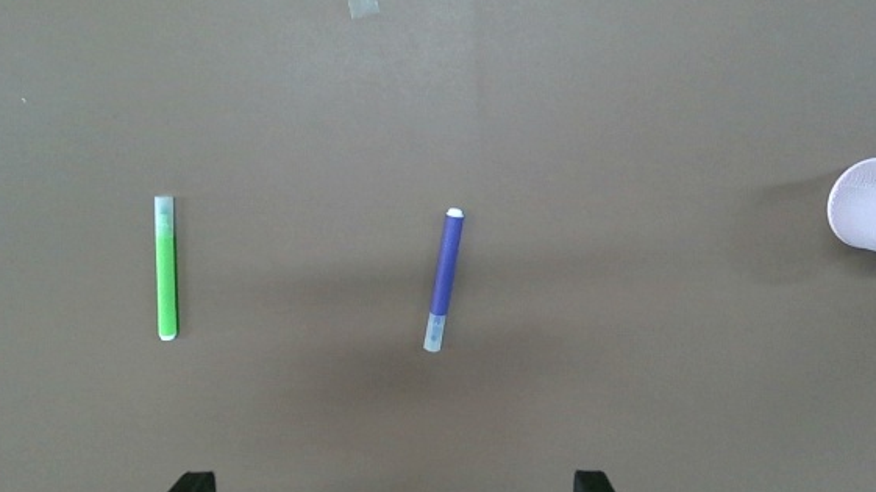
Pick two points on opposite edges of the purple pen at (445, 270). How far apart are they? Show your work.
Actual span ≈ 13.4 cm
Opposite edges: (432, 352), (455, 208)
Apparent span = √((455 - 432)² + (352 - 208)²) = 146 px
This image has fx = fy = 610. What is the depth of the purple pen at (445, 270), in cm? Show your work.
Distance from the camera = focal length × actual span / apparent span = 610 × 13.4 / 146 = 56.0 cm
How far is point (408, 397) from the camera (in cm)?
56.8
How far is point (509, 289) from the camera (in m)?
0.550
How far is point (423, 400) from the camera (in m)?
0.569
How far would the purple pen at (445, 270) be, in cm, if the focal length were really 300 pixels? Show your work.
Distance from the camera = focal length × actual span / apparent span = 300 × 13.4 / 146 = 27.5 cm
